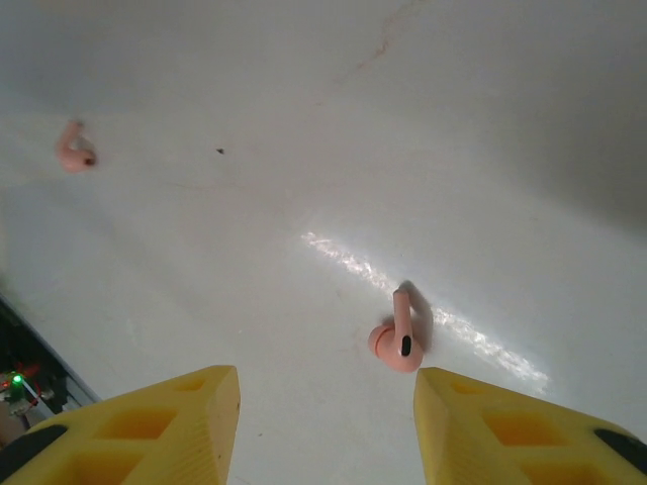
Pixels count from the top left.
depth from camera for the point at (x=544, y=190)
I need it in meters. No need to be exact. Format: JSON Answer: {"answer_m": 0.12}
Give me the range from the camera to the point at (x=275, y=42). I need it in meters. No need to be exact. Format: JSON Answer: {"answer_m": 0.15}
depth from camera for the point at (x=618, y=123)
I need it in meters. No need to be exact. Format: JSON Answer: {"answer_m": 0.11}
